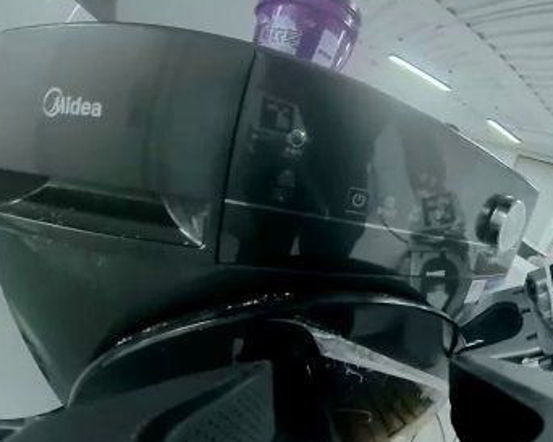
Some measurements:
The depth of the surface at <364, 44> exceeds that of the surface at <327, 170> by 3032 mm.
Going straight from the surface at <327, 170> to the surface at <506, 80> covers 3986 mm.
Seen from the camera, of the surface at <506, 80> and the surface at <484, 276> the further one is the surface at <506, 80>.
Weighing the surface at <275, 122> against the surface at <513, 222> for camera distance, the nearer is the surface at <275, 122>.
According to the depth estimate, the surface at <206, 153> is 146 mm from the camera.
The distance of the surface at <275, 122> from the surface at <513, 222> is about 263 mm.
